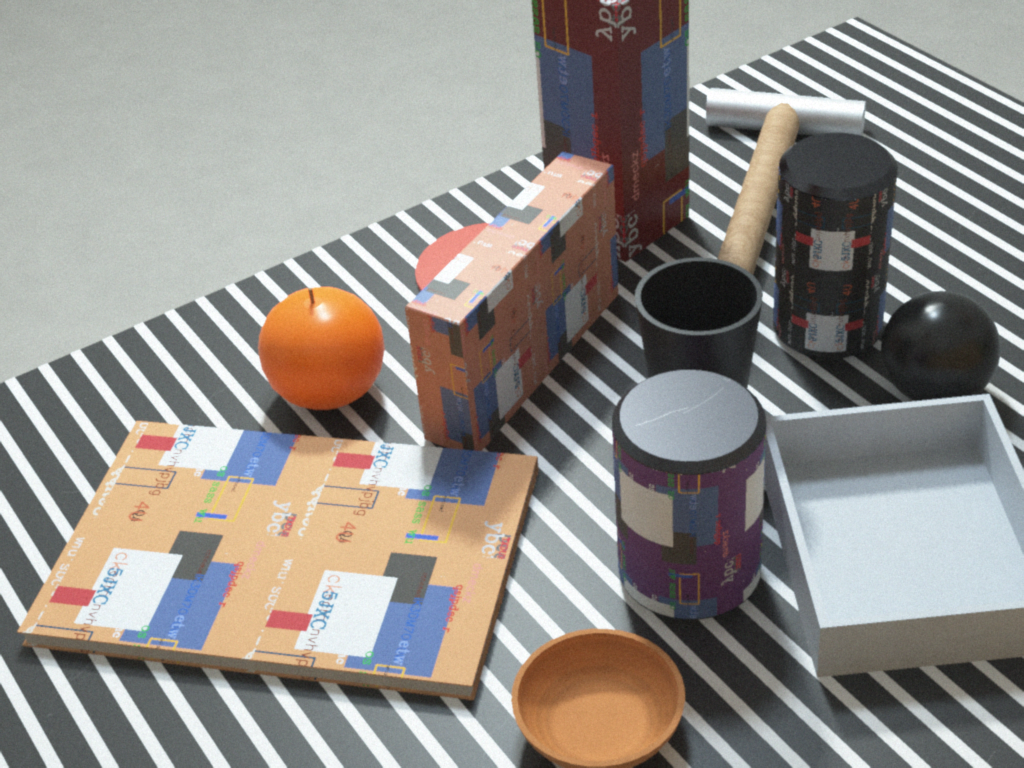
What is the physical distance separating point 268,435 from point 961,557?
0.391m

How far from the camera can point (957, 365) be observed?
88.8 cm

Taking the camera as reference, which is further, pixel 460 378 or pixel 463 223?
pixel 463 223

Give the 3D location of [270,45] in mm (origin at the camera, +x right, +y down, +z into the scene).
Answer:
(-452, -633, 3035)

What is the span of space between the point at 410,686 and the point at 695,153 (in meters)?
0.505

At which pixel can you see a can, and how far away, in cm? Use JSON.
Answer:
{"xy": [833, 244], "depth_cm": 91.1}

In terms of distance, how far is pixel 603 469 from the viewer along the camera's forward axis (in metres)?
0.913

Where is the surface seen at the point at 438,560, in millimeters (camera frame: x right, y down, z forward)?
(-39, 93, 853)

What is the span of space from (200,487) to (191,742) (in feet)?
0.554

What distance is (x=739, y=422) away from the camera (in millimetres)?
771

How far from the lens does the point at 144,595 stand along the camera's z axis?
2.786 feet

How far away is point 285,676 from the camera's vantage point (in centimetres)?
81.4

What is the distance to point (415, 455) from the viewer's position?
916 mm

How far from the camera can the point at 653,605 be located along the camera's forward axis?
0.821 metres

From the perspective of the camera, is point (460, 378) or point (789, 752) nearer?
point (789, 752)

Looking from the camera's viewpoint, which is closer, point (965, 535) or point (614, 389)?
point (965, 535)

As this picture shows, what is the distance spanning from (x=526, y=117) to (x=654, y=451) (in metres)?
2.070

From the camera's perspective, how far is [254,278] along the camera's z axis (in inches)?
42.39
